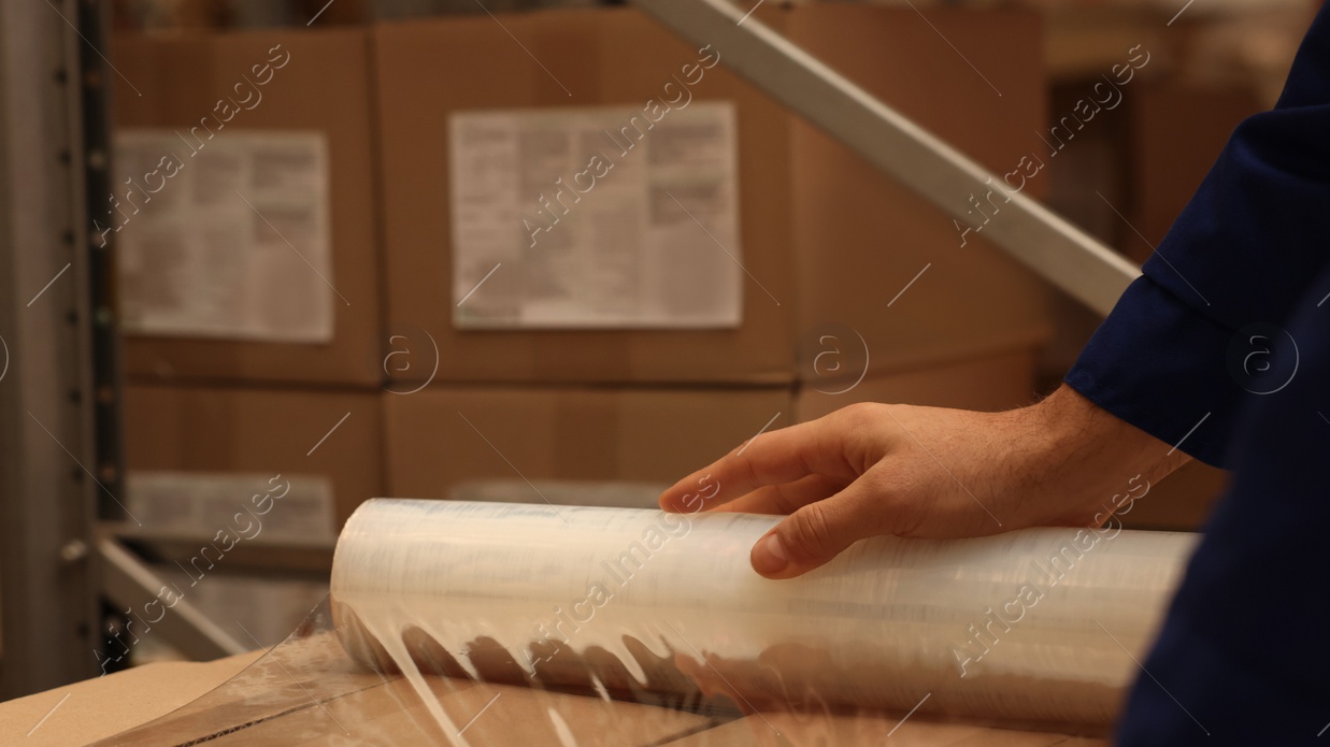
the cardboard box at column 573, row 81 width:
0.36 metres
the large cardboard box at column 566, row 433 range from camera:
2.16 metres
